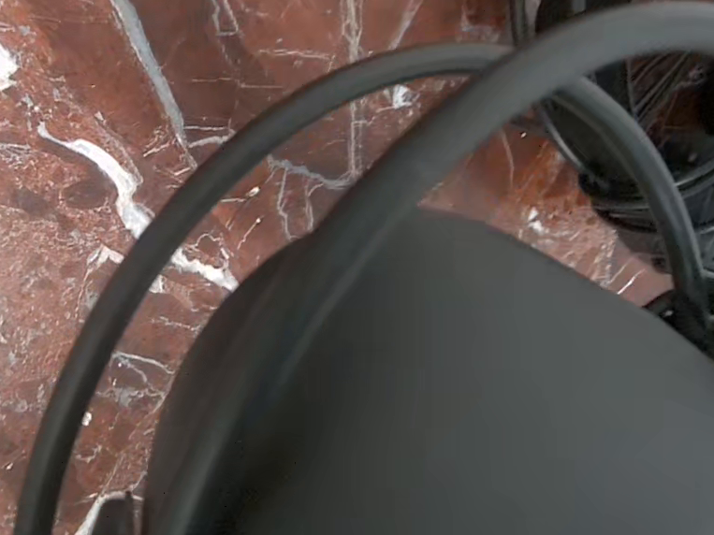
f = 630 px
> Can you estimate how far the point at (182,148) is from the point at (163,49) in m?
about 0.039 m
> From this vantage point, how far off is the point at (5,397) in m?
about 0.242 m
> Check which of the point at (276,84) and the point at (523,168) is farther from the camera.
the point at (523,168)
> I'd like the distance from the camera to the point at (163,49). [m]
about 0.229 m
> Distance of the point at (105,94) from camera < 0.1 m?
no
> How far would I have to move to get from the point at (276,84) to the point at (523,168) in a straight line in m?
about 0.150 m
